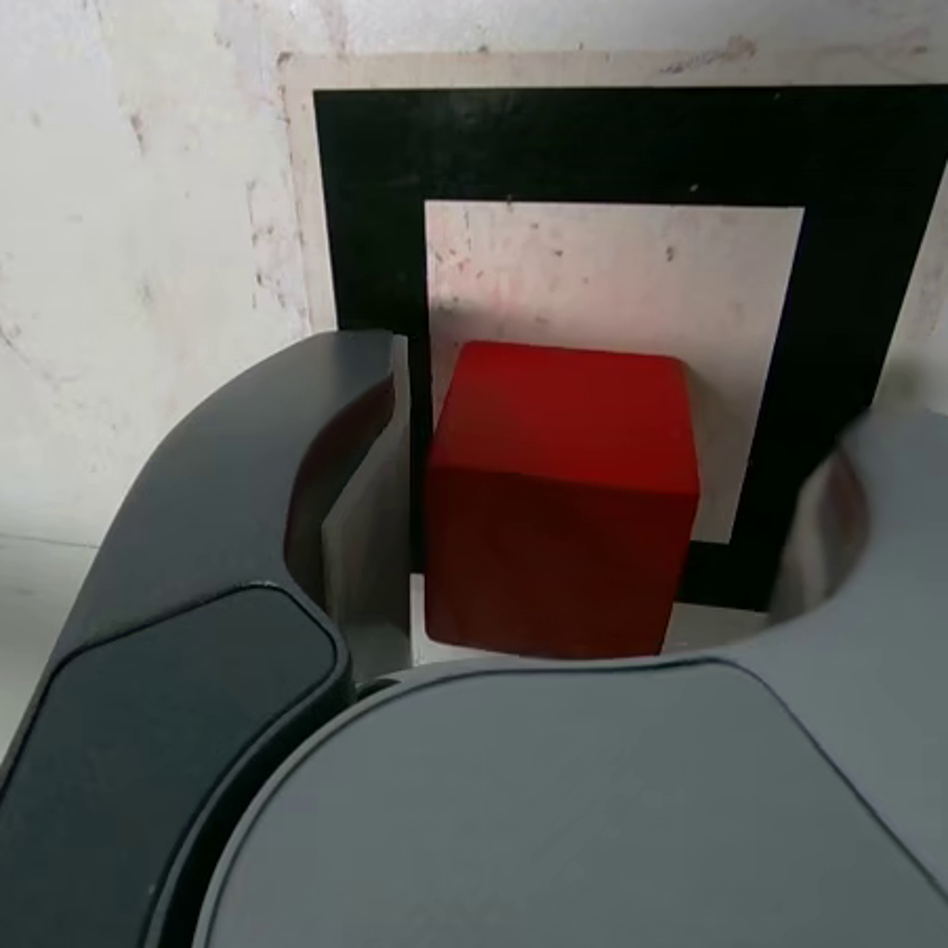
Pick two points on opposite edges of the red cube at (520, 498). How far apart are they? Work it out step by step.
Actual span ≈ 3.9 cm
Edge pixels: (426, 490), (694, 515)
Span in pixels = √((694 - 426)² + (515 - 490)²) = 269 px
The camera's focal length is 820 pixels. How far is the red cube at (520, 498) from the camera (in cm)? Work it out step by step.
Distance from the camera = focal length × actual span / span in pixels = 820 × 3.9 / 269 = 11.9 cm
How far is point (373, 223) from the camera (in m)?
0.15
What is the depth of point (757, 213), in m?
0.13
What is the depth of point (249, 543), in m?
0.08
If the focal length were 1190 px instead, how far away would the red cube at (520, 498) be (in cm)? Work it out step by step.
Distance from the camera = focal length × actual span / span in pixels = 1190 × 3.9 / 269 = 17.3 cm
